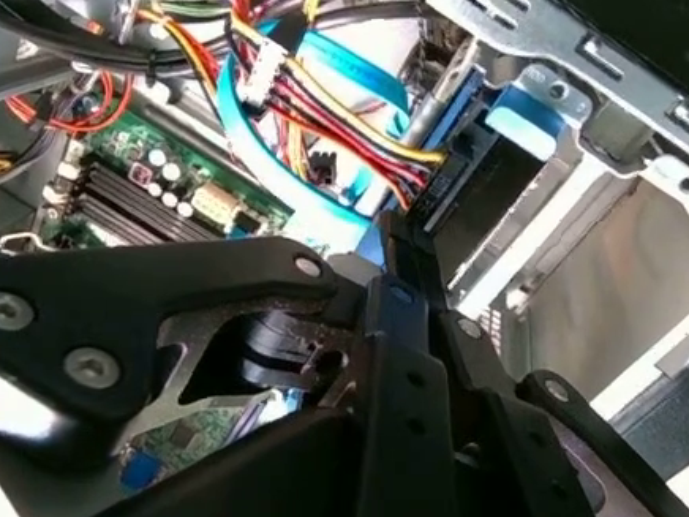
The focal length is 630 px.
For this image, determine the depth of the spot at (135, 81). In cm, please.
I'd say 31.5 centimetres.
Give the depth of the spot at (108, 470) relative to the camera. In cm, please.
I'd estimate 7.3 centimetres.
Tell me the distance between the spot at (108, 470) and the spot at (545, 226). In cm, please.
Around 11.6 centimetres.
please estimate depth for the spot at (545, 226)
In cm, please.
Around 15.3 centimetres.
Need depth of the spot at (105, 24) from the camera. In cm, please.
The camera is 25.8 centimetres from the spot at (105, 24).
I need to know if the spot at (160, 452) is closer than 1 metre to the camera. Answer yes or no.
yes
